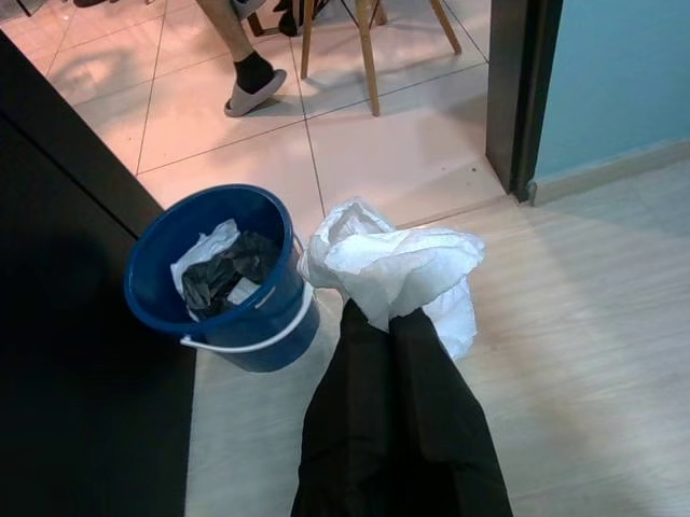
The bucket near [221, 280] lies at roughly 29 in from the camera.
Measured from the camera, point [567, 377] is 29 in away.
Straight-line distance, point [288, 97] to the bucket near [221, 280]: 33 in.
